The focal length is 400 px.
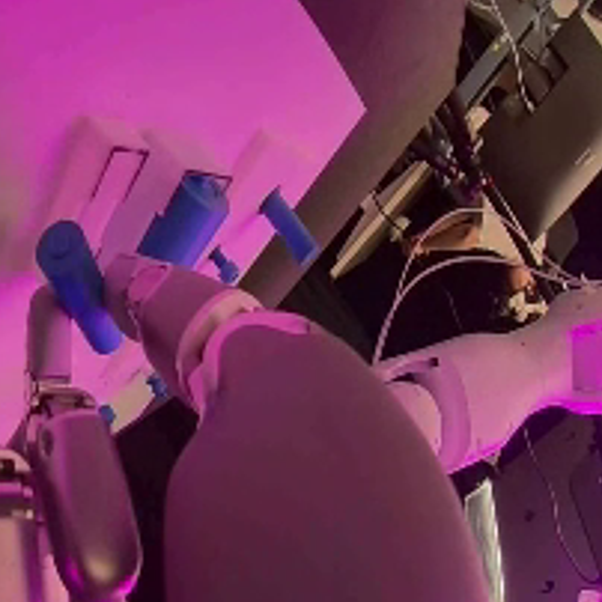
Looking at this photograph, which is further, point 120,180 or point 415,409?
point 415,409

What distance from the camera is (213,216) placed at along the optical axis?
0.507 ft

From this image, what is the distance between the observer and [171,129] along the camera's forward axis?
15.1cm

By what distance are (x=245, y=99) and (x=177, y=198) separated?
0.064 m

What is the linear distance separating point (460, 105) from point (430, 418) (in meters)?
0.571

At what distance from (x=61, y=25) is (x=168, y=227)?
7.6 centimetres

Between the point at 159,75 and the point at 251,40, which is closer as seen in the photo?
the point at 159,75

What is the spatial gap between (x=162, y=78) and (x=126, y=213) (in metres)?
0.041

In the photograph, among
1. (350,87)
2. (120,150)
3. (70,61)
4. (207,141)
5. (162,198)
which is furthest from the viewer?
(350,87)

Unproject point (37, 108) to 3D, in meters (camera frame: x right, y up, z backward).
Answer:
(-0.067, 0.046, -0.090)

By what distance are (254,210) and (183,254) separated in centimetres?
12.0

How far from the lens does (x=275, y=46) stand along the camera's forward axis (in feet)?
0.580

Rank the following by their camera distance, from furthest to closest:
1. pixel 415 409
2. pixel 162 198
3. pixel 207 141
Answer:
pixel 415 409 > pixel 207 141 > pixel 162 198

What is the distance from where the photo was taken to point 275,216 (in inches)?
10.69

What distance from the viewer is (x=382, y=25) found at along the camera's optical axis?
27.9 centimetres

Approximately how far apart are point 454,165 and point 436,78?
34.5 centimetres

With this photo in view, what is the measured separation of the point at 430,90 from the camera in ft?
1.857

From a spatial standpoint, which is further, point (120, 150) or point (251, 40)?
point (251, 40)

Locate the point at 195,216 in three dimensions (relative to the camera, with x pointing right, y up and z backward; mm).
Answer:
(-39, 26, -149)

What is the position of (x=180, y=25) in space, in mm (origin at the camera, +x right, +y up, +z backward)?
(-33, 74, -120)

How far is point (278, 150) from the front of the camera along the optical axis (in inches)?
9.37

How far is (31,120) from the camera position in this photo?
0.090 meters

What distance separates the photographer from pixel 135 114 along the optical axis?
12.8 cm
